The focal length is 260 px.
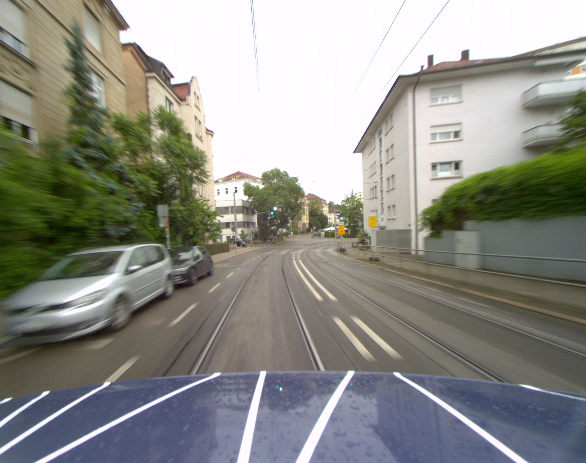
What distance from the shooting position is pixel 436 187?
21.6 metres

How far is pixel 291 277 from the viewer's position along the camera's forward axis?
37.4ft

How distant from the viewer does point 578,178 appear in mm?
7404

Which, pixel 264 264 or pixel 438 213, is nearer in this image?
pixel 438 213

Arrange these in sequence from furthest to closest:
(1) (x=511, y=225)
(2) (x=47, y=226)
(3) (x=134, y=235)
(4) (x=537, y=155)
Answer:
1. (4) (x=537, y=155)
2. (3) (x=134, y=235)
3. (1) (x=511, y=225)
4. (2) (x=47, y=226)

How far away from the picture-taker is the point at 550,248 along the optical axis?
26.7ft

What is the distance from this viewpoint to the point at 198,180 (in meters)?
15.4

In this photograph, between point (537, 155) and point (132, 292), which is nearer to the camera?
point (132, 292)

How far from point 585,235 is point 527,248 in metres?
1.55

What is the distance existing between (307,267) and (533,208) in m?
9.51

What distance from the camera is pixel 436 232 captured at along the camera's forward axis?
13799 mm

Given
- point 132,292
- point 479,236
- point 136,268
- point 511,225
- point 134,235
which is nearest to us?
point 132,292

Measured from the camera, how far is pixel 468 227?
11.2 meters

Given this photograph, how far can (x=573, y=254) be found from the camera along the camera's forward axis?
759 cm

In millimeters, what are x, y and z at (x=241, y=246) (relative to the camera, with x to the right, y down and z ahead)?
(-9483, 2691, 45633)

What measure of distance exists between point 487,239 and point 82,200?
47.9 feet

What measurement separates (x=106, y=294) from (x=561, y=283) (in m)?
11.1

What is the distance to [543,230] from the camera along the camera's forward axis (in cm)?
829

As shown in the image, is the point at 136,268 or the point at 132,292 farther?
the point at 136,268

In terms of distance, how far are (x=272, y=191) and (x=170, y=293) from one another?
46902mm

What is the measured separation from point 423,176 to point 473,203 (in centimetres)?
1156

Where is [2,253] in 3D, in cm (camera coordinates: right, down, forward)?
(-797, 58, 620)

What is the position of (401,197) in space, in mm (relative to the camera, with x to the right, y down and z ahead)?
(9169, -2842, 23917)
